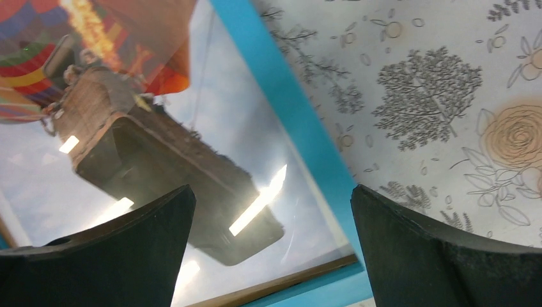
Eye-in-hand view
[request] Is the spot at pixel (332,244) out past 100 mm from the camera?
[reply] yes
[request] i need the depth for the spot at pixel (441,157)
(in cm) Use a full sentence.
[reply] The z-distance from the camera to the spot at pixel (441,157) is 17.4 cm.
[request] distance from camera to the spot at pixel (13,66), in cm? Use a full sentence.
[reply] Measured from the camera, the spot at pixel (13,66) is 22.4 cm away.
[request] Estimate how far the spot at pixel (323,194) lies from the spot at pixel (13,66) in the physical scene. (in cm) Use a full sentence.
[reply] Going straight from the spot at pixel (13,66) to the spot at pixel (323,194) covers 26.7 cm.
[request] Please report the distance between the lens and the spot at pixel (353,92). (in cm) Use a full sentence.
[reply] The camera is separated from the spot at pixel (353,92) by 17.7 cm.
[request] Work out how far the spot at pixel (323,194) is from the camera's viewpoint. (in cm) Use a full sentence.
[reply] The distance between the lens and the spot at pixel (323,194) is 17.6 cm.
